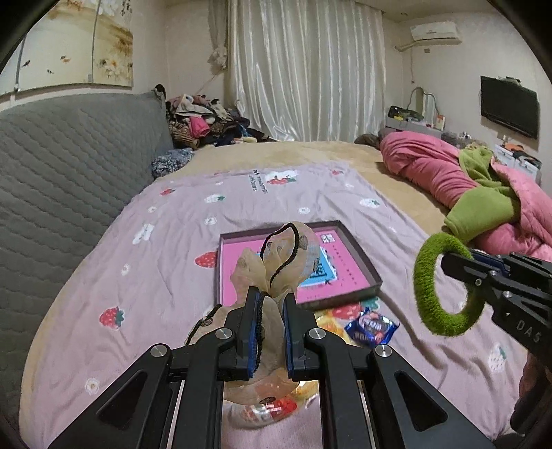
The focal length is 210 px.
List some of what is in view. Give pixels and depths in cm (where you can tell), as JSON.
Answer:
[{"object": "grey quilted headboard", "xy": [69, 173]}, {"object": "dark-rimmed shallow box", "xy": [362, 263], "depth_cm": 42.6}, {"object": "red-and-clear packet", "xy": [273, 408]}, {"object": "ring", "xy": [423, 276]}, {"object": "blue wrapper", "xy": [371, 326], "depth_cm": 28.4}]

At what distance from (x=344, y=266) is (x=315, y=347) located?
0.391 meters

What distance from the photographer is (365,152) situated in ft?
4.281

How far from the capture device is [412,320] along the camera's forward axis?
0.961 feet

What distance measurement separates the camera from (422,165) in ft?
2.372

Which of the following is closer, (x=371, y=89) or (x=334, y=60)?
(x=334, y=60)

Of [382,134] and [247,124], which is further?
[247,124]

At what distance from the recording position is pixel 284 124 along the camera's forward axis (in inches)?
90.90

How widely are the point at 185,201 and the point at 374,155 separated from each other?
1.202 metres

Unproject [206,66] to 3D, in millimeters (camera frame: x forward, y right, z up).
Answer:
(1874, -802, 2060)

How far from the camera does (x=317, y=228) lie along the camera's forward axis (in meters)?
0.533

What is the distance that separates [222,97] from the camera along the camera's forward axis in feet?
7.028

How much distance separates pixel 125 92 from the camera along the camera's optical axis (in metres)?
1.011

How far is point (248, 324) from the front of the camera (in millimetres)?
80

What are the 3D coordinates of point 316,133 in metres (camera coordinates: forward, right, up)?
(2.488, 0.570, 1.336)

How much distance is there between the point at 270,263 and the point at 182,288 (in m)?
0.341

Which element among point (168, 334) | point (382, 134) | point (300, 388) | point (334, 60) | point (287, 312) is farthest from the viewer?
point (334, 60)

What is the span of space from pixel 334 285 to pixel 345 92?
2850mm
